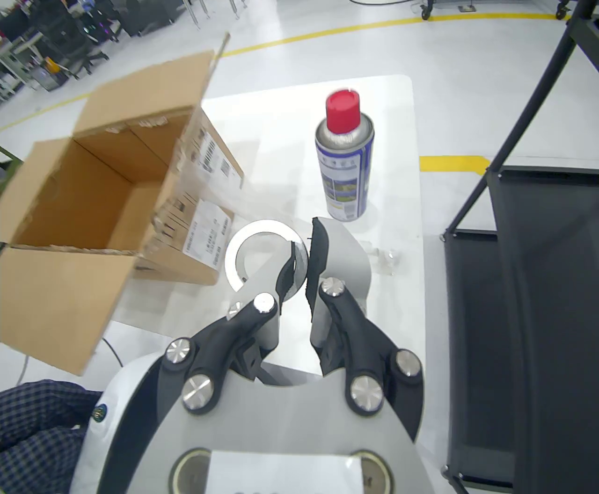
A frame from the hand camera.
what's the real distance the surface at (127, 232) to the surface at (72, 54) 471.7 cm
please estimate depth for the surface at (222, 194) 38.5 cm
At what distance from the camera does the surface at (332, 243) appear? 10.6 cm
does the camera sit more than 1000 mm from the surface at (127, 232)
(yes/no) no
